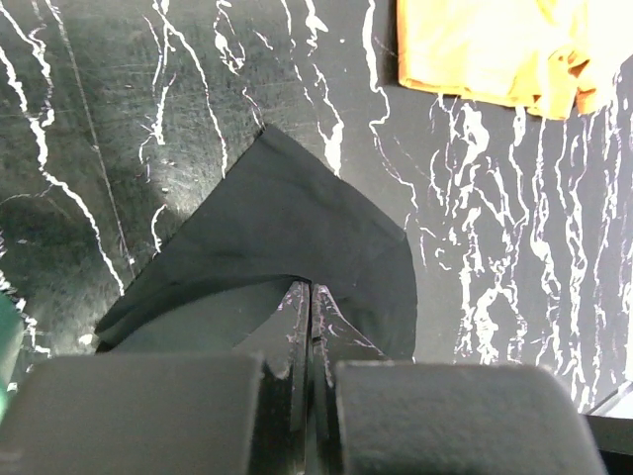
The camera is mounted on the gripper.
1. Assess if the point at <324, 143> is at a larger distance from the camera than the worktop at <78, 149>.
Yes.
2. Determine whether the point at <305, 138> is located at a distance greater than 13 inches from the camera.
No.
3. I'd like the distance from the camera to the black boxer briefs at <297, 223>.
About 23.1 centimetres.
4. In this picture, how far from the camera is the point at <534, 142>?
About 32.6 centimetres.
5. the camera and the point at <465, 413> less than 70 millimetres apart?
Yes.
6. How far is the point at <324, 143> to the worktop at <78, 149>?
About 12.8 centimetres.
